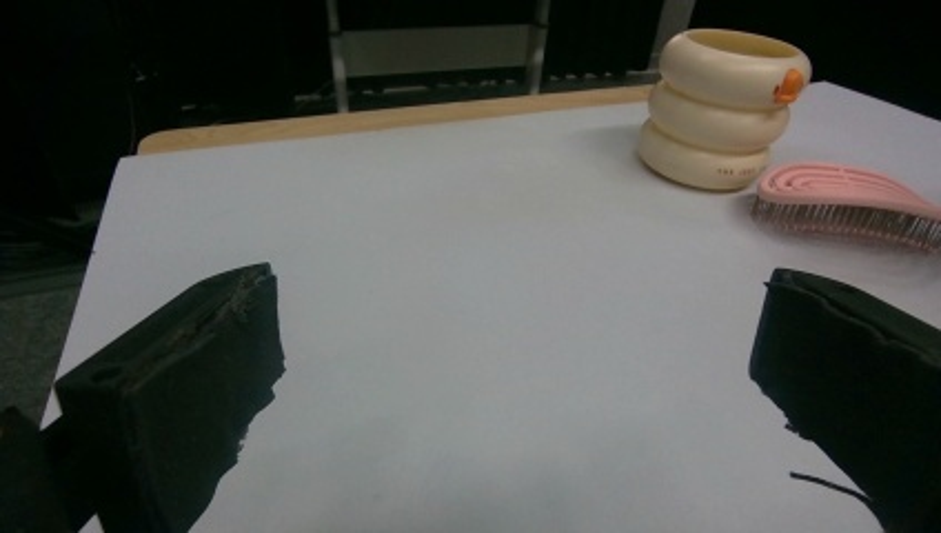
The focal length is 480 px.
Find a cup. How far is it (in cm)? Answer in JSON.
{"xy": [733, 72], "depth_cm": 32.1}
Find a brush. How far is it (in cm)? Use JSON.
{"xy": [837, 200], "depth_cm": 31.5}
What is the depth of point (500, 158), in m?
0.401
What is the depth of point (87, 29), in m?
1.091
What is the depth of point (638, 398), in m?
0.219
